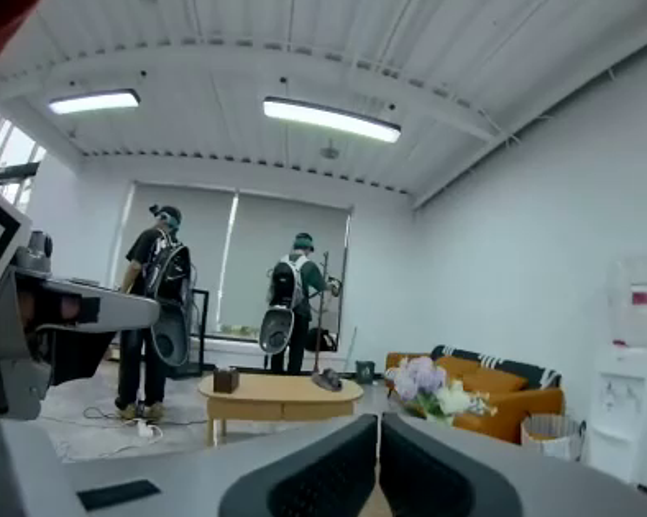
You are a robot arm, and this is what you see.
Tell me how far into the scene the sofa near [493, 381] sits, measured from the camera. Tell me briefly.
About 1.40 m from the camera.
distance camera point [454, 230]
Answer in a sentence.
The depth is 2.75 m.
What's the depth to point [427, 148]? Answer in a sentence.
It's roughly 2.72 m from the lens.
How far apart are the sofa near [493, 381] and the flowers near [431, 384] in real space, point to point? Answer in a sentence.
It comes to 1.45 m.
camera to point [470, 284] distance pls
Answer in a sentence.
It's roughly 2.28 m from the lens.
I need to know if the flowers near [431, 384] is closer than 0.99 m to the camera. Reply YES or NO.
YES
